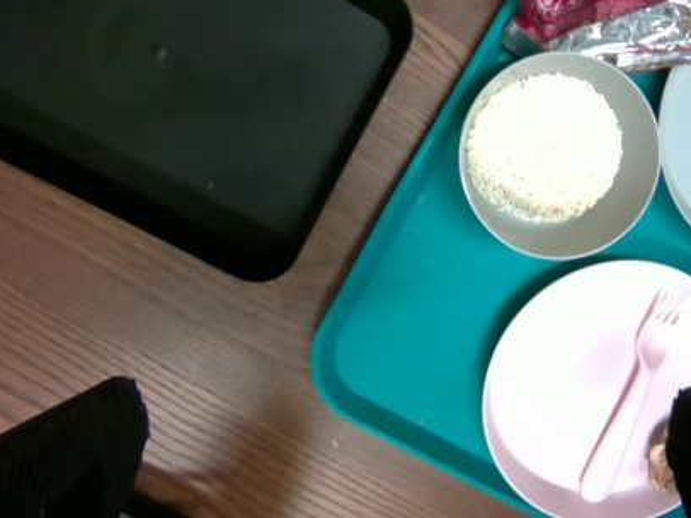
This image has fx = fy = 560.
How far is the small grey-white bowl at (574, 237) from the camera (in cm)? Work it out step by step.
Real size ~ 12.4 cm
Edges: (559, 53), (559, 258)
Size in pixels = 258 - 53 = 205 px
Distance from the camera = focal length * real size / size in pixels = 560 * 12.4 / 205 = 33.9 cm
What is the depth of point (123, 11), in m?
0.34
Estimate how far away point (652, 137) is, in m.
0.33
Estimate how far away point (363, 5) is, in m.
0.34
